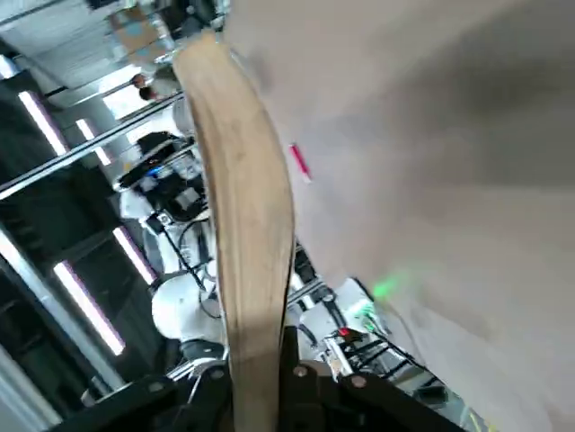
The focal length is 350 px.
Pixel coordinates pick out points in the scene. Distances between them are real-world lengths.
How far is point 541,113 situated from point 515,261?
21.8 centimetres

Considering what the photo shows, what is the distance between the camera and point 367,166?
70.7 cm

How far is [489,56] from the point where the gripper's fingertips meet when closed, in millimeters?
353

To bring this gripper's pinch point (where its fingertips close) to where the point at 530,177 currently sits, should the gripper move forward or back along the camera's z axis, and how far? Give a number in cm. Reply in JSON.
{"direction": "forward", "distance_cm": 21.8}

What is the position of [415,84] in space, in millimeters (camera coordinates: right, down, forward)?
(167, -176, 457)

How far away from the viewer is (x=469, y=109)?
0.40 meters

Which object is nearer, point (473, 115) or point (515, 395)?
point (473, 115)

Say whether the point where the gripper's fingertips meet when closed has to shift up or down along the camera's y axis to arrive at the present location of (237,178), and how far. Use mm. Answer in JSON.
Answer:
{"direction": "up", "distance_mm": 67}

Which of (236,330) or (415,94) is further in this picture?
(415,94)

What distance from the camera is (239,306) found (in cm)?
11.4

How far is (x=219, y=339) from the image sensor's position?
965 mm

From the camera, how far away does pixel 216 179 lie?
0.11 metres

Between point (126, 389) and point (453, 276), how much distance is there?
2.088 feet

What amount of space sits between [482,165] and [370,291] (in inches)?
31.94

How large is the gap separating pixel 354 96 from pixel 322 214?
0.63m

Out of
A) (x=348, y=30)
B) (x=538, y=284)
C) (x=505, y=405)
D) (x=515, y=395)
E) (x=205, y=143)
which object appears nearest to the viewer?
(x=205, y=143)

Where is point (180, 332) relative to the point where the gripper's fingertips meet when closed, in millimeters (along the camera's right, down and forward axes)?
(-280, 250, 764)

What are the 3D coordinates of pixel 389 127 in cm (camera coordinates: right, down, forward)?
(16.3, -14.6, 56.3)

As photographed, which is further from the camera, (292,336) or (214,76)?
(292,336)

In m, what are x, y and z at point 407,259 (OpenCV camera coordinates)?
(0.264, 0.093, 0.772)

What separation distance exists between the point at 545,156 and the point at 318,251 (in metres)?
1.28

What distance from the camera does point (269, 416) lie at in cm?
11.5

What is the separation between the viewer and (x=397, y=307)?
100.4 centimetres

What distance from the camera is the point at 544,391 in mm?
565

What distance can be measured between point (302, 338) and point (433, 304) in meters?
0.53

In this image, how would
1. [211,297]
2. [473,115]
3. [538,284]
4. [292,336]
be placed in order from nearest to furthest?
[292,336]
[473,115]
[538,284]
[211,297]

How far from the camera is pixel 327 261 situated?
1.54 meters
